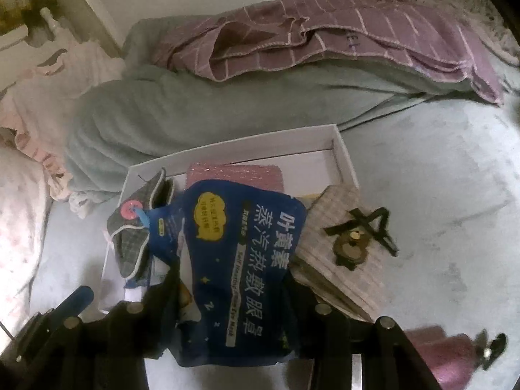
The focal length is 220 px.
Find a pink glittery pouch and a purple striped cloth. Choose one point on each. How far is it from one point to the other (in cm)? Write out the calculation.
Pink glittery pouch: pixel (267, 178), depth ≈ 22.8 cm
Purple striped cloth: pixel (312, 38), depth ≈ 18.7 cm
Difference in the image plane ≈ 17.3 cm
Depth difference = 22.8 - 18.7 = 4.1 cm
Straight-line distance = √(difference in the image plane² + depth difference²) = √(17.3² + 4.1²) = 17.8 cm
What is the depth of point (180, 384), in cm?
16.6
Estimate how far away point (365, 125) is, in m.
0.246
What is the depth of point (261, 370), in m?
0.153
